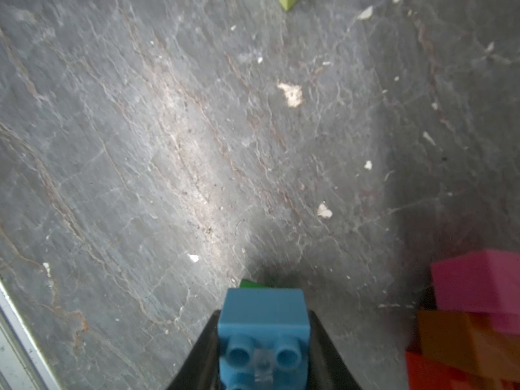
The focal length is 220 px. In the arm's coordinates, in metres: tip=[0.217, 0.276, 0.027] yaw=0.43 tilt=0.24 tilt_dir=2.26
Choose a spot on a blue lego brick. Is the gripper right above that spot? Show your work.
Blue lego brick: at (264, 329)
Spot straight below the gripper: (268, 320)
Gap right in the image: about 0.000 m
Gap up in the image: about 0.013 m (measured in the arm's xy plane; from this camera angle, the point appears below the landing spot)
Image right, in the arm's axes = (cos(yaw), sin(yaw)) = (cos(0.43), sin(0.43)) = (0.909, 0.417)
Image up, in the arm's axes = (-sin(yaw), cos(yaw)) = (-0.417, 0.909)
Move = gap right * image right + gap up * image up = 0.000 * (0.909, 0.417) + 0.013 * (-0.417, 0.909) = (-0.005, 0.012) m
New position = tip + move = (0.217, 0.276) + (-0.005, 0.012) = (0.212, 0.288) m
Length of the move = sqrt((-0.005)^2 + 0.012^2) = 0.013 m
Lined up (within 0.02 m)? 0.013 < 0.02, so yes
